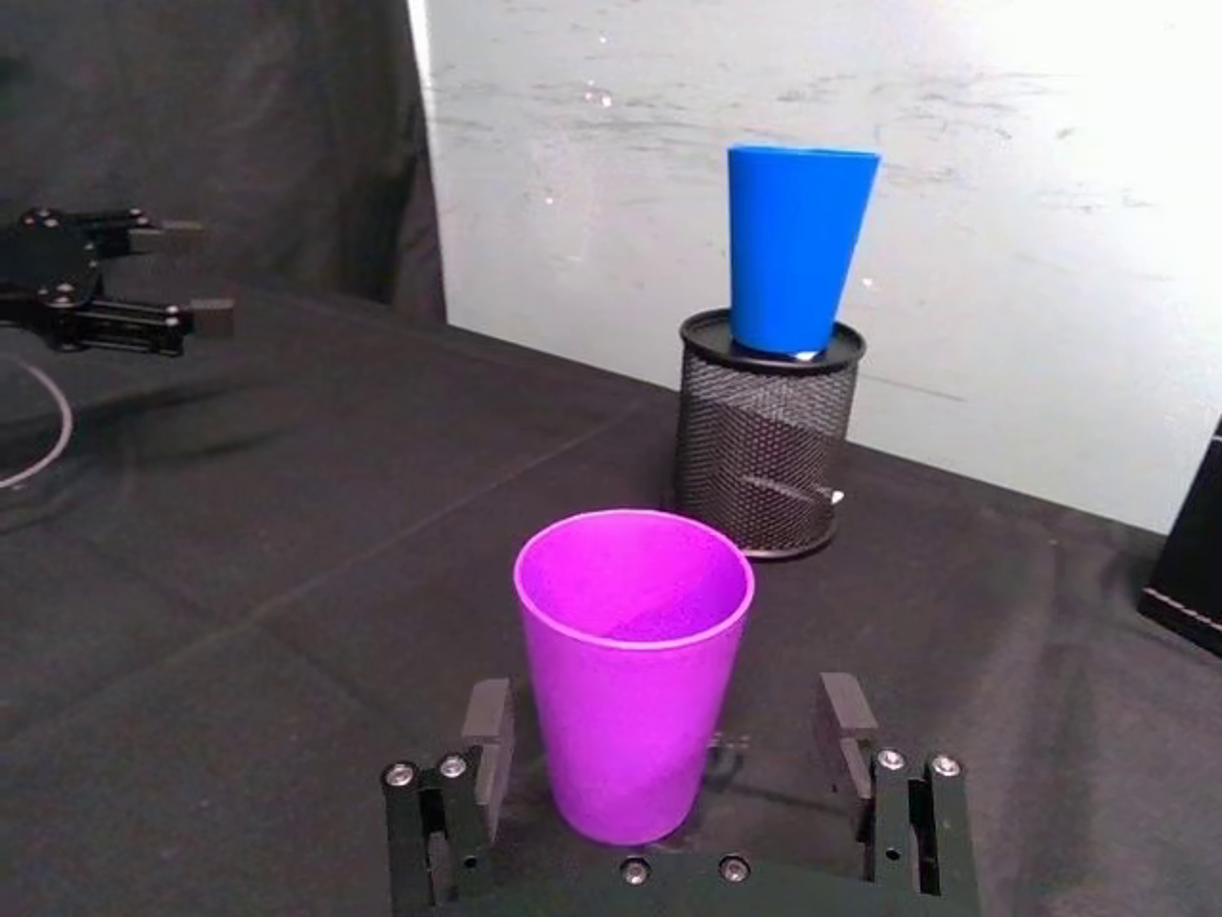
the empty purple cup at (x=634, y=612) grip opening - 5.2 cm
larger camera distance the empty purple cup at (x=634, y=612) or the blue cup at (x=797, y=237) - the blue cup
the empty purple cup at (x=634, y=612) longest dimension - 9.4 cm
